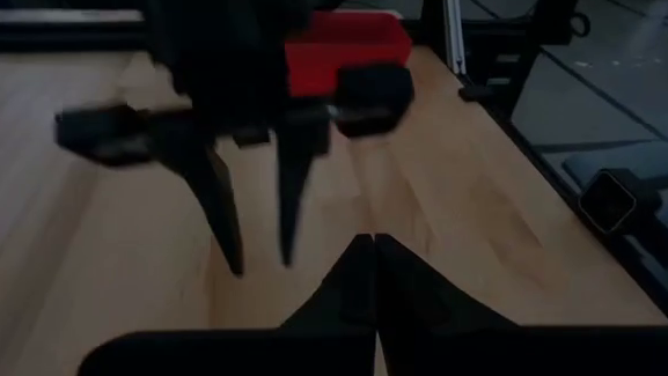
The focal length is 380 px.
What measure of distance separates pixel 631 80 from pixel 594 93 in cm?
42.9

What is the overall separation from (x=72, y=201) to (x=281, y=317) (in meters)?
0.224

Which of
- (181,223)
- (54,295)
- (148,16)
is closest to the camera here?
(148,16)

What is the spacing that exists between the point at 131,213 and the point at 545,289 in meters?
0.350

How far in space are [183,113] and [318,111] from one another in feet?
0.233

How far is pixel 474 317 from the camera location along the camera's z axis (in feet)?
0.197

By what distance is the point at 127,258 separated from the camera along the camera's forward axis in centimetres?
29.4

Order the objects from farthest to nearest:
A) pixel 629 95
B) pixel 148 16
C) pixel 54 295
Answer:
pixel 629 95
pixel 54 295
pixel 148 16

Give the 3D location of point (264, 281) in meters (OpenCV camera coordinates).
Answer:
(-0.052, 0.071, 0.284)

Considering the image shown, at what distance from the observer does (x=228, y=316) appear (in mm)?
262

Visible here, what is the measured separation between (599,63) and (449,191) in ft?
10.219

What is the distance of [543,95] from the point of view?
7.517 feet

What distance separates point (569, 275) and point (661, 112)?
2.669 m

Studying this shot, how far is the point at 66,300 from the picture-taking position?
0.873ft

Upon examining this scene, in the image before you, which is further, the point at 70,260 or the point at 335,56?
the point at 335,56

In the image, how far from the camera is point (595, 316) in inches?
10.71

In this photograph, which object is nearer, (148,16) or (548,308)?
(148,16)

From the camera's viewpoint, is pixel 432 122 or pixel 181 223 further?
pixel 432 122

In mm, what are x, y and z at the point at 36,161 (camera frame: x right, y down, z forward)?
(-294, -26, 374)

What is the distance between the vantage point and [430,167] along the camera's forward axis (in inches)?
15.61

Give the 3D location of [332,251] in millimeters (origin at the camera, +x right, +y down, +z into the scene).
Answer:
(-1, 52, 308)

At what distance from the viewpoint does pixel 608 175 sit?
314mm

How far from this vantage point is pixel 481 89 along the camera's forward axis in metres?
0.517
